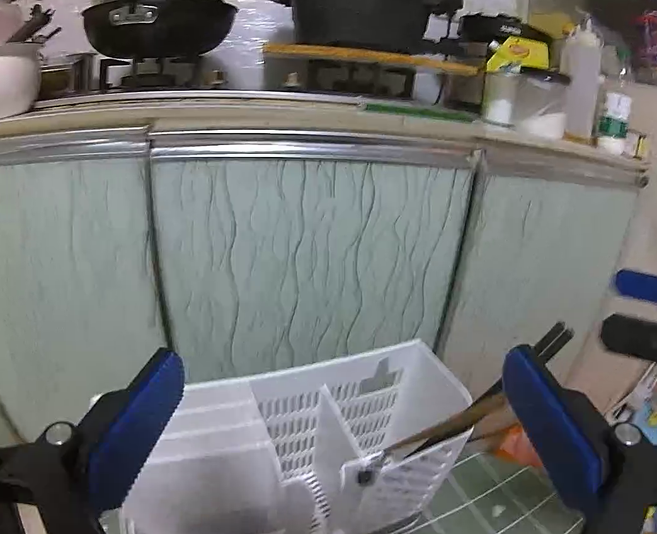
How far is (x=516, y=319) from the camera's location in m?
0.662

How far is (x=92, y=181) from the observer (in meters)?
0.433

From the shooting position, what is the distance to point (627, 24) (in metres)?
0.578

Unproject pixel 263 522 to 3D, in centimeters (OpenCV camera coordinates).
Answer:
(-4.3, 16.7, 21.1)

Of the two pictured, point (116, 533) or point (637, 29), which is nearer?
point (116, 533)

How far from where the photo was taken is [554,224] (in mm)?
581

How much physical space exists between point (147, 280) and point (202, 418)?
36.2 cm

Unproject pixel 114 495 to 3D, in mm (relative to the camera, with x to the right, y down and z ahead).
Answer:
(-49, 52, 67)

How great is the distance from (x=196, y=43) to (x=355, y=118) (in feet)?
1.295

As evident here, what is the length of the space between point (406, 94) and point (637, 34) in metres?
0.612

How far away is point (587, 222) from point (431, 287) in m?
0.333

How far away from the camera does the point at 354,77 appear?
2.432 feet

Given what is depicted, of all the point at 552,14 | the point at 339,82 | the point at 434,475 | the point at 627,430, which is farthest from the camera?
the point at 552,14

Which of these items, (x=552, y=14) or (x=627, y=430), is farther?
(x=552, y=14)

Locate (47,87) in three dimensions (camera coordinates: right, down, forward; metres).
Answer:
(-0.529, -0.322, 0.523)

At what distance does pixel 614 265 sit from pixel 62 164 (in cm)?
101.4

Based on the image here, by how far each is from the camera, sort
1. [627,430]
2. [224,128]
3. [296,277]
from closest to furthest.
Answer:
[627,430]
[224,128]
[296,277]

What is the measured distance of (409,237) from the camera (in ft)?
1.824

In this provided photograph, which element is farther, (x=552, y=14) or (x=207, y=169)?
(x=552, y=14)

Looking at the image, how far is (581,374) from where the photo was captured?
784 mm

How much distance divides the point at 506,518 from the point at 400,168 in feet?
1.483

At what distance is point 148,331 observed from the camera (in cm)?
55.0

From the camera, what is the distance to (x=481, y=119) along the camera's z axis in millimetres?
645
